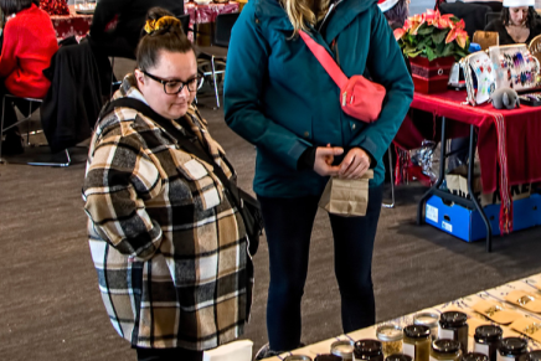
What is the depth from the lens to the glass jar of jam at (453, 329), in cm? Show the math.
Edges: (463, 311), (463, 352)
True size across the view ≈ 8.6 cm
Apparent size = 352 - 311 = 41 px
Focal length ≈ 940 px
Depth = focal length * true size / apparent size = 940 * 8.6 / 41 = 197.2 cm
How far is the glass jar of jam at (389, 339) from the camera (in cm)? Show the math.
Edges: (388, 323), (388, 355)
True size across the view ≈ 6.7 cm
Apparent size = 355 - 323 = 32 px
Depth = focal length * true size / apparent size = 940 * 6.7 / 32 = 196.8 cm
